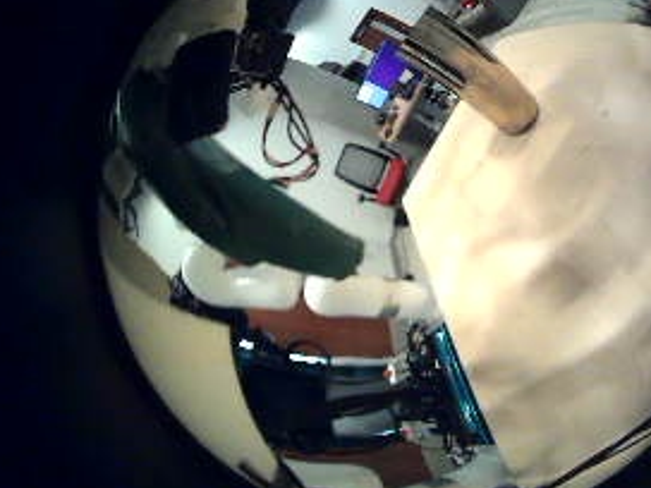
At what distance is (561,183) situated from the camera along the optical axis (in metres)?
0.083

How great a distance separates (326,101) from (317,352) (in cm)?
269.2

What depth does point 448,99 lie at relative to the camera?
1198 millimetres

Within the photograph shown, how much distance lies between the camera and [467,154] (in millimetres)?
302

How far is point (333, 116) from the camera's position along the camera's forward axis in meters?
2.081

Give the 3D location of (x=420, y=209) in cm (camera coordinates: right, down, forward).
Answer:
(29.0, -10.5, 50.7)

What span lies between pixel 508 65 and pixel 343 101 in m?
2.229

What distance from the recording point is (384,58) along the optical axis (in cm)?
112.7

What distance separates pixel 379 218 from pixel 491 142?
83.50 inches

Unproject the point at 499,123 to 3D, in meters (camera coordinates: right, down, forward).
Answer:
(0.281, -0.212, 0.160)

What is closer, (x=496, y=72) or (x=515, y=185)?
(x=496, y=72)

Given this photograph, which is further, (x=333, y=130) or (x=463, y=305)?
(x=333, y=130)

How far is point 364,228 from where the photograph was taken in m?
2.264

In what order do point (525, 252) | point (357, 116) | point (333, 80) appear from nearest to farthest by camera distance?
point (525, 252) < point (333, 80) < point (357, 116)

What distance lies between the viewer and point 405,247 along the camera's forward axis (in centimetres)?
194.6

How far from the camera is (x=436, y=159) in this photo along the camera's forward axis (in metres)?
0.453

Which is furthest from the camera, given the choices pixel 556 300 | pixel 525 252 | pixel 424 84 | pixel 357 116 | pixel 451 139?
pixel 357 116

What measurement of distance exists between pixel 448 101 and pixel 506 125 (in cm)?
191.3

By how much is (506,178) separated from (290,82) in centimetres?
260.7

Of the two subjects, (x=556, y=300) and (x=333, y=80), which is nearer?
(x=556, y=300)

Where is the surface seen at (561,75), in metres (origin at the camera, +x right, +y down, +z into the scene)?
(0.365, -0.297, 0.017)

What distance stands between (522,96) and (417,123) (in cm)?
233.8

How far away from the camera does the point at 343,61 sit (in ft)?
8.605
